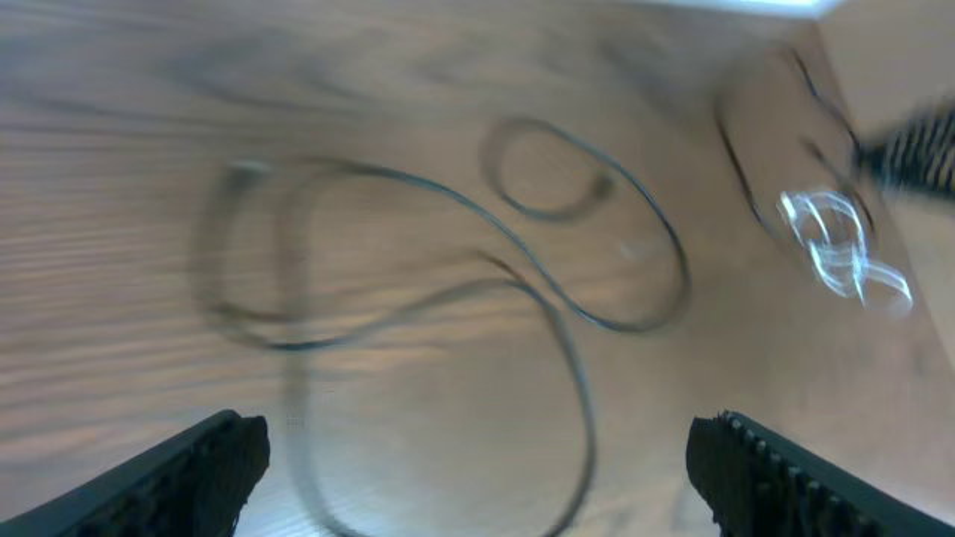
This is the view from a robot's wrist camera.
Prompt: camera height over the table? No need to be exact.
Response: Approximately 371 millimeters.

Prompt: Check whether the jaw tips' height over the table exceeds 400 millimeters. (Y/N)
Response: N.

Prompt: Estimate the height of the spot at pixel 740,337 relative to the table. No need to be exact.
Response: Approximately 0 millimeters.

